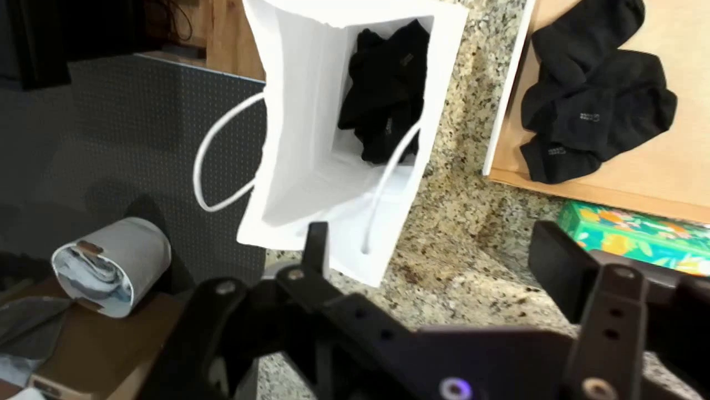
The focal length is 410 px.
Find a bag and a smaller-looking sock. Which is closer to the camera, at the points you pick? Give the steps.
Bag: pixel (314, 184), depth ≈ 53.2 cm
Smaller-looking sock: pixel (558, 164), depth ≈ 58.7 cm
Comparison: 53.2 < 58.7
Closer to the camera: bag
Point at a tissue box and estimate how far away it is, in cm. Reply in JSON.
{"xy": [664, 242], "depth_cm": 53.2}
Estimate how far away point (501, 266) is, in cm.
64.9
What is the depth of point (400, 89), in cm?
57.1
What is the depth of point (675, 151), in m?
0.56
